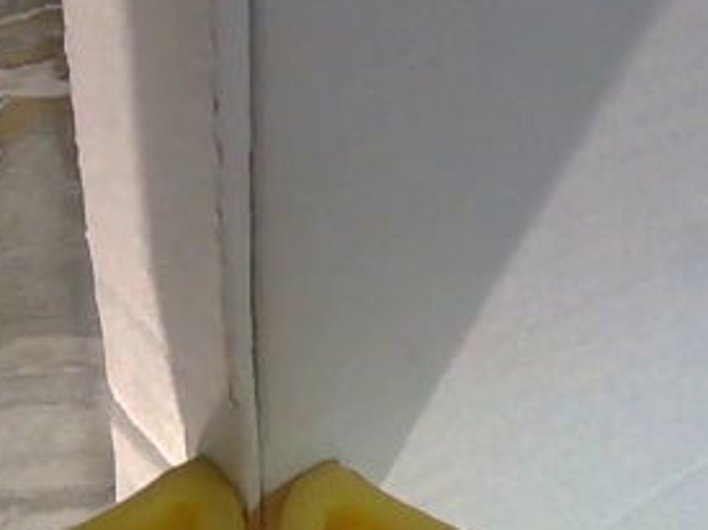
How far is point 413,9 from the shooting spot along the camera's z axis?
0.080 meters

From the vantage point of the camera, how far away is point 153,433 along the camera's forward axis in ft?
0.341

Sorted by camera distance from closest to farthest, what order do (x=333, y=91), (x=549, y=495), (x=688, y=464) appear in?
1. (x=333, y=91)
2. (x=549, y=495)
3. (x=688, y=464)

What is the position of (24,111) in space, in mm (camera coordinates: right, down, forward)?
(-31, -14, 92)

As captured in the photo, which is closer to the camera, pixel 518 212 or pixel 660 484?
pixel 518 212

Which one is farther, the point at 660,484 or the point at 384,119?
the point at 660,484

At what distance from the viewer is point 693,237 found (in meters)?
0.123

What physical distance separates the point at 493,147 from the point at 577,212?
0.017 metres

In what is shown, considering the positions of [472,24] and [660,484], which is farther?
[660,484]

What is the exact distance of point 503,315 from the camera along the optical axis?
105 mm

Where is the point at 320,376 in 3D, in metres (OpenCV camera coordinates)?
(-0.003, 0.010, 0.091)

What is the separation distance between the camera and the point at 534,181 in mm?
99

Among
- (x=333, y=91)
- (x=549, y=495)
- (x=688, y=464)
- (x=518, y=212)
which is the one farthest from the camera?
(x=688, y=464)

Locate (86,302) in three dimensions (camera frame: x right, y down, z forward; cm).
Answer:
(-2.8, 0.4, 10.5)

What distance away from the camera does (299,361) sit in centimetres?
8.8

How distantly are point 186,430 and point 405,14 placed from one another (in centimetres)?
4.4

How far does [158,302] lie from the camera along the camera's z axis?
9.3 cm

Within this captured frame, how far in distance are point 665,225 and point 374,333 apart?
4.2 cm

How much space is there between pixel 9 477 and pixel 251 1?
64 millimetres

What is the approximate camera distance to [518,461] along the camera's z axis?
0.394ft

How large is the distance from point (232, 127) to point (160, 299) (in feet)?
0.077

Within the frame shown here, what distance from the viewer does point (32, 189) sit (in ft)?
0.313

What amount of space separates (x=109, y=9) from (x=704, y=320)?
0.286ft
